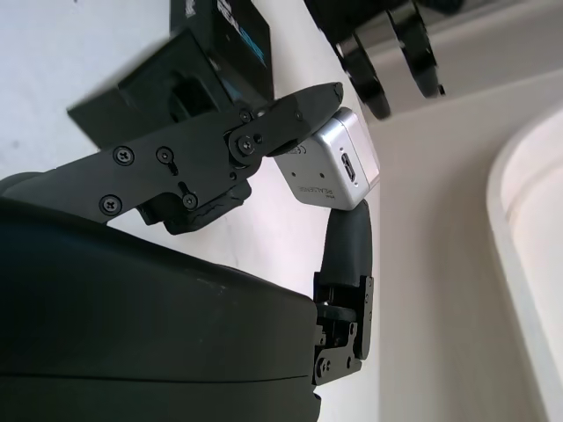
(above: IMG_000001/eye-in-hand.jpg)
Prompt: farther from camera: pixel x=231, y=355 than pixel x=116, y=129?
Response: Nope

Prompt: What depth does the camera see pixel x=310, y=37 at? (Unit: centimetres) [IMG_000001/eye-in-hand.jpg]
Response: 60.7 centimetres

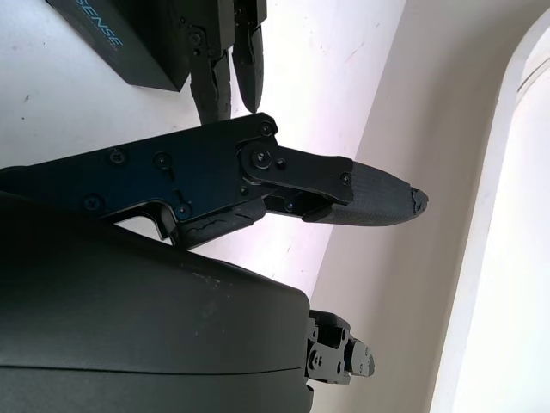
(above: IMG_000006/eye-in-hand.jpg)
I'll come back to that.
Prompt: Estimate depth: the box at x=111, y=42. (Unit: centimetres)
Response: 16.3 centimetres

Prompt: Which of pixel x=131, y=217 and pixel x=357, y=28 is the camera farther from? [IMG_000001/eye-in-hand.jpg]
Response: Pixel x=357, y=28

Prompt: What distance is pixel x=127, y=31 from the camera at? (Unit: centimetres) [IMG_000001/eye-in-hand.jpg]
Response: 21.9 centimetres

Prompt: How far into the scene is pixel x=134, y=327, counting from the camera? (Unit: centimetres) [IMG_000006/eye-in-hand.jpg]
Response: 6.0 centimetres

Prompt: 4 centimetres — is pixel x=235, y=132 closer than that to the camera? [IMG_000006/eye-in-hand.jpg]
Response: Nope

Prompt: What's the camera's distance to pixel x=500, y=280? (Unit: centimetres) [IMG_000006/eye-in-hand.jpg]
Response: 61.5 centimetres

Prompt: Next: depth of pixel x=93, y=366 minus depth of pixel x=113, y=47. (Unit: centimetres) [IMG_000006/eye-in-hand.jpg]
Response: -11.1 centimetres

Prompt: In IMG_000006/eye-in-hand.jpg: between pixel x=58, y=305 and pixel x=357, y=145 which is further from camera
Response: Pixel x=357, y=145

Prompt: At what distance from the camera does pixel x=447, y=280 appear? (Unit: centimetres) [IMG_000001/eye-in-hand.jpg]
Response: 73.5 centimetres

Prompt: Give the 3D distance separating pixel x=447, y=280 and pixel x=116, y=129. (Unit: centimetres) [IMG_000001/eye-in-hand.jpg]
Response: 72.9 centimetres

